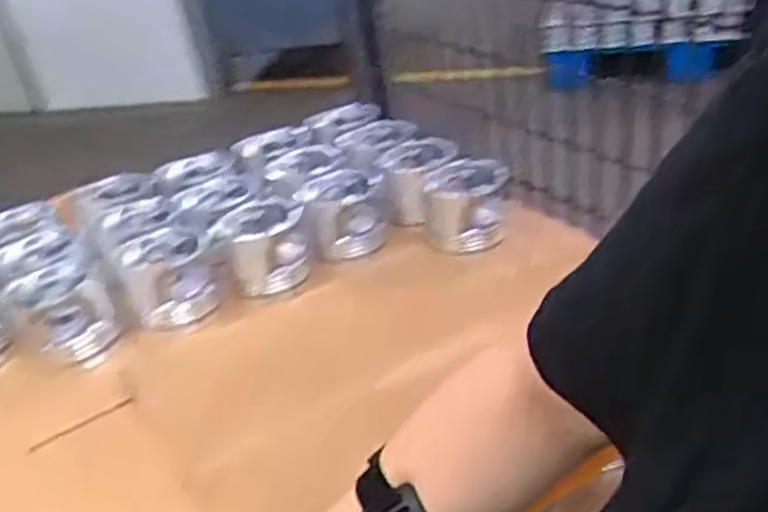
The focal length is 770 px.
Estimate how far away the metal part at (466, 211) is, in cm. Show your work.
Opposite edges: (466, 158), (466, 253)
Physical size ≈ 11.6 cm
Size in the image = 253 - 158 = 95 px
Depth = focal length × physical size / size in the image = 770 × 11.6 / 95 = 94.0 cm
